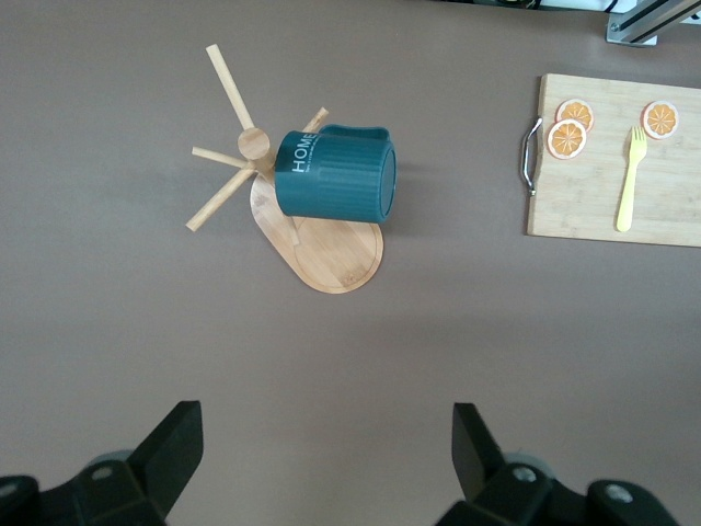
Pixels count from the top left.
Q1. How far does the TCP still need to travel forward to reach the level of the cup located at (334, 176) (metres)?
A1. 0.216

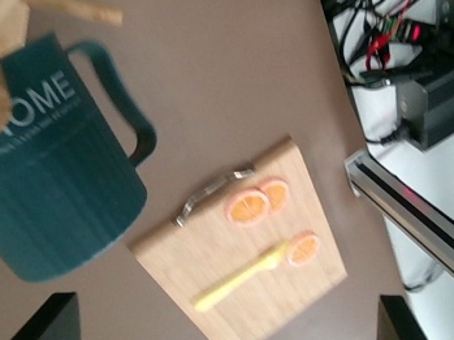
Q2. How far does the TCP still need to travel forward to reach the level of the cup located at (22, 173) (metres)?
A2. 0.051

